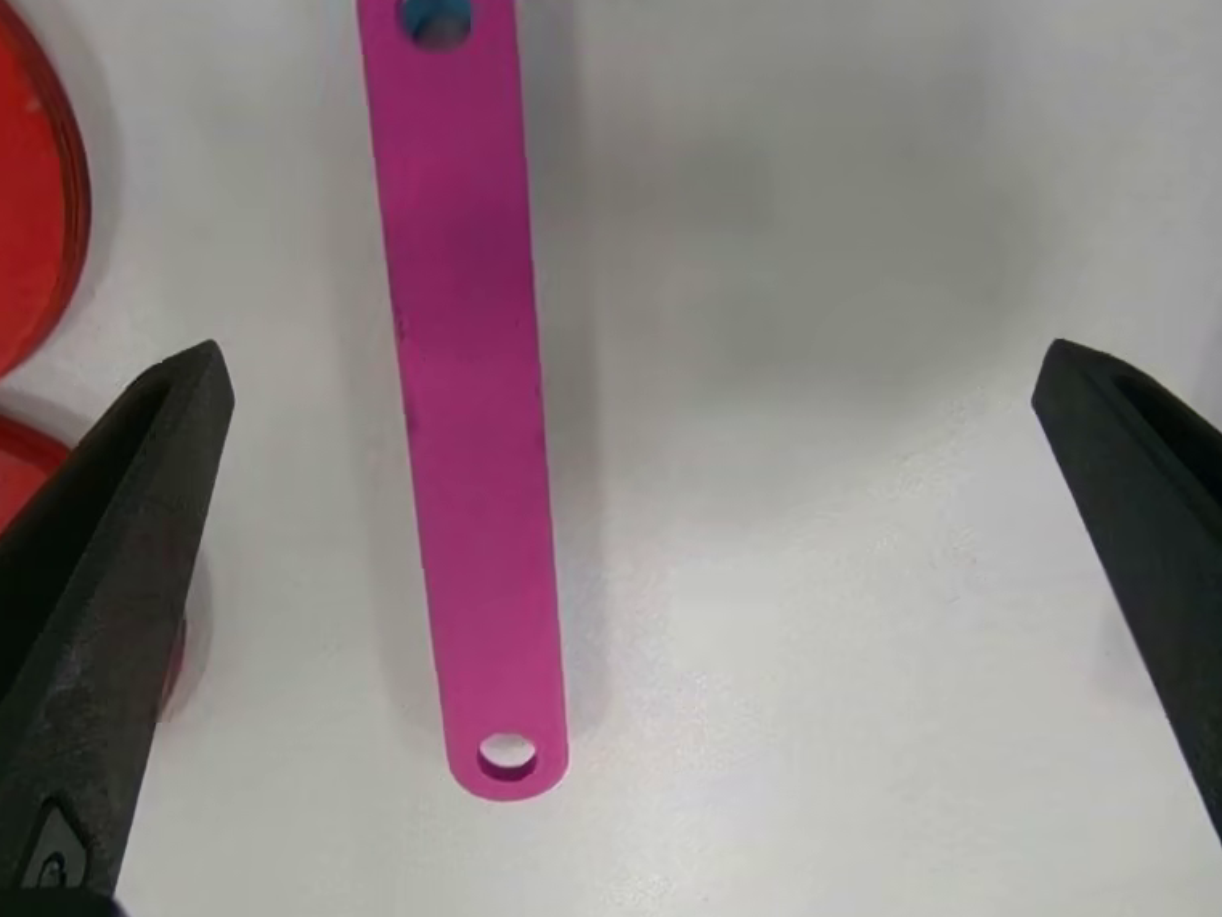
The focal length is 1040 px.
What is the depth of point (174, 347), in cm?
15.5
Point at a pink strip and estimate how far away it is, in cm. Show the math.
Position in the image: (471, 362)
Edges: (400, 373), (539, 361)
Size in pixels = √((539 − 400)² + (373 − 361)²) = 140 px
Actual size ≈ 2.0 cm
Distance = focal length × actual size / size in pixels = 1040 × 2.0 / 140 = 14.9 cm
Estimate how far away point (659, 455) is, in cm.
16.2
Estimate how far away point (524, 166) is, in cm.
13.5
